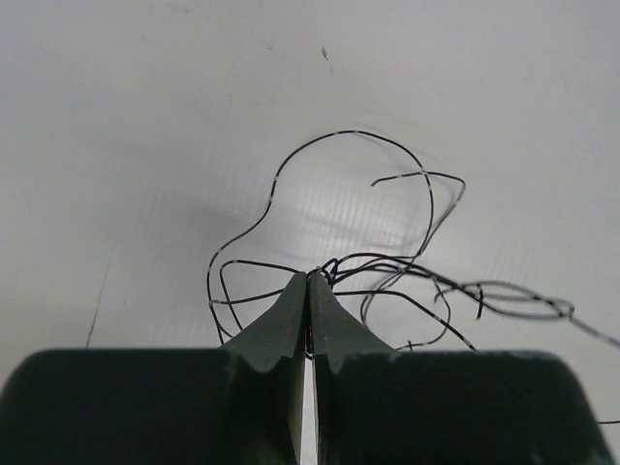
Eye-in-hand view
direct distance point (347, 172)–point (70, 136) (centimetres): 16.7
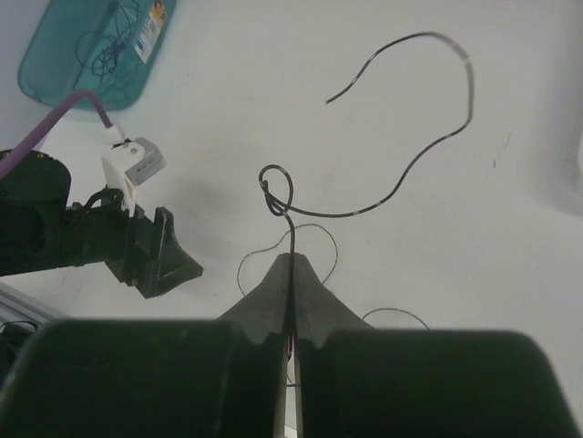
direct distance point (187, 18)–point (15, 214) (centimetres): 62.3
